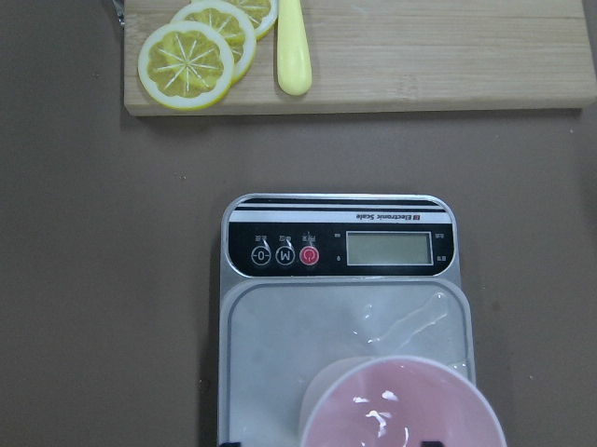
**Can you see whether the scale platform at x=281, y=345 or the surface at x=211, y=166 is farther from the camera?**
the surface at x=211, y=166

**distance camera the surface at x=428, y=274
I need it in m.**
0.269 meters

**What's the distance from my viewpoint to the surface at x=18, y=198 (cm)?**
27.1 centimeters

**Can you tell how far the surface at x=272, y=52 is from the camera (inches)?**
11.3 inches

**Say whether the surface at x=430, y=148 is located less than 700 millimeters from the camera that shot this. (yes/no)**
yes

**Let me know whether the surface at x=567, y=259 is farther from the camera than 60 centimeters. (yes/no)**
no

